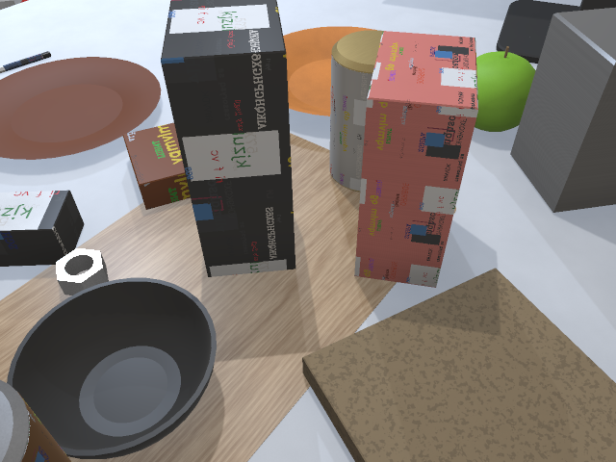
[request] How far away from the viewer does the plate at <72, 106> sit? Say it as you would aloud.
[reply] Fifty-eight centimetres
[request] Less than 52 centimetres from the camera: is that where the nut at <80, 265> is?
[reply] Yes
[request] Estimate the camera's range to the box at <414, 154>. Say it as you would aloud.
[reply] Thirty-two centimetres
[request] I'd like the distance from the camera to the bowl at <116, 366>. Say it as you would aloud.
[reply] Thirty-five centimetres
[request] In this picture, how far from the camera is pixel <394, 228>? Say it as you would aloud.
[reply] Thirty-seven centimetres
[request] depth check: pixel <491, 308> vs pixel <491, 131>, which is farther
[reply] Pixel <491, 131>
